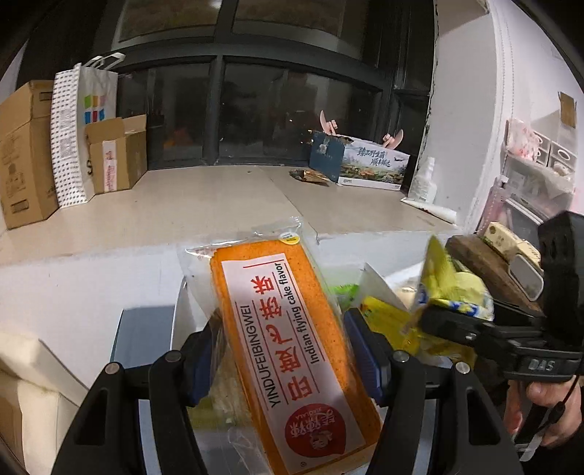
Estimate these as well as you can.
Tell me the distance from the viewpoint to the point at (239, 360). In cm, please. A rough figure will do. 9 cm
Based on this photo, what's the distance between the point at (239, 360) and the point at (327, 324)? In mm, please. 45 mm
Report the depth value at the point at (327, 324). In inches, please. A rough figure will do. 4 in
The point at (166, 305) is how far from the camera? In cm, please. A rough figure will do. 37 cm
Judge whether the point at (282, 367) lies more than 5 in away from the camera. No
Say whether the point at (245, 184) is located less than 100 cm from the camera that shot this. Yes
